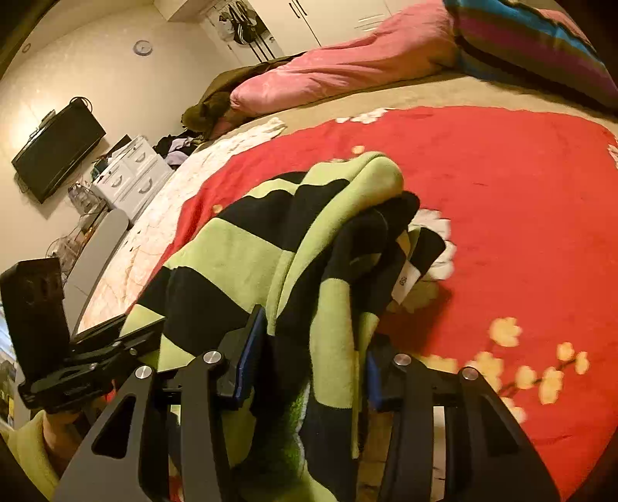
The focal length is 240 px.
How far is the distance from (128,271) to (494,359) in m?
0.721

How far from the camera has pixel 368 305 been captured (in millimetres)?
97

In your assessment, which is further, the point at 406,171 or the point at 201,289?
the point at 406,171

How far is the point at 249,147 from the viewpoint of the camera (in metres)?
0.602

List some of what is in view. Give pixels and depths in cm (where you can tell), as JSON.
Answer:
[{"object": "garment", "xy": [240, 247], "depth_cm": 13.0}, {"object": "white label", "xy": [406, 280], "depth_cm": 11.6}, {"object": "wall-mounted TV", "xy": [58, 151]}]

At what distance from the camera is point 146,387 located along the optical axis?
0.054 meters

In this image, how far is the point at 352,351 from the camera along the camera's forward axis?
81 millimetres

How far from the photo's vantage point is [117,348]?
0.107m

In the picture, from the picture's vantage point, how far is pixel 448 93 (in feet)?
1.165

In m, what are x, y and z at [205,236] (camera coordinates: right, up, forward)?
(-0.064, 0.011, 0.139)

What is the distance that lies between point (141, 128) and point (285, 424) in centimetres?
244.9

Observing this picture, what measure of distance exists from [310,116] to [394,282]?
0.588 m

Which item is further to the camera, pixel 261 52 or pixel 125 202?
pixel 261 52

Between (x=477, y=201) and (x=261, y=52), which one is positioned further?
(x=261, y=52)

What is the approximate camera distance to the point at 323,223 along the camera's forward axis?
101mm

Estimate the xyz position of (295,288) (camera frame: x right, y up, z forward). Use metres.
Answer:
(-0.005, -0.014, 0.098)

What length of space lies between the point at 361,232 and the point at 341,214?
0.038ft

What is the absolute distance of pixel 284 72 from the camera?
25.81 inches
